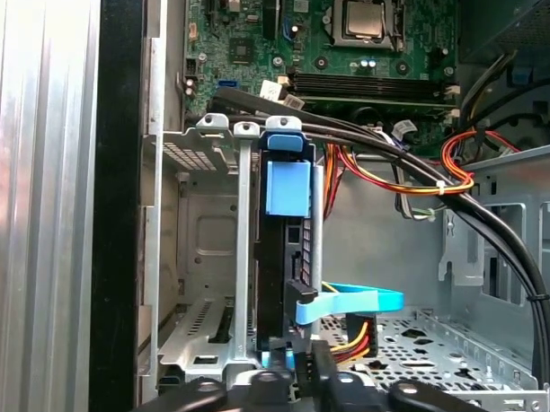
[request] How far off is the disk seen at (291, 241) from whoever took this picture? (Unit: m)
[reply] about 0.176 meters
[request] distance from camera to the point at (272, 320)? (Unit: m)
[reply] about 0.174 meters
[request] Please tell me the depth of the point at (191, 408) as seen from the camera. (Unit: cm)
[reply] about 9.0 centimeters
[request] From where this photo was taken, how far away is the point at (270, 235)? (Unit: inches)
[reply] about 6.9 inches
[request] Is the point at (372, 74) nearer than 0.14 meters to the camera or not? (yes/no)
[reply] no
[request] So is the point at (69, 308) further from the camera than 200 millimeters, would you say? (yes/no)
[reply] yes
